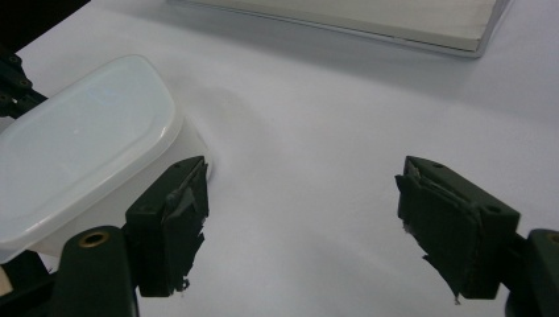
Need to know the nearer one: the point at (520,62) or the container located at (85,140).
the container located at (85,140)
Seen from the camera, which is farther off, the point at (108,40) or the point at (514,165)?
the point at (108,40)
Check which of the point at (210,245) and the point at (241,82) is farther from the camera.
the point at (241,82)
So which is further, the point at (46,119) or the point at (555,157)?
the point at (46,119)
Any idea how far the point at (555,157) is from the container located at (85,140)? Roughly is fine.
271 mm
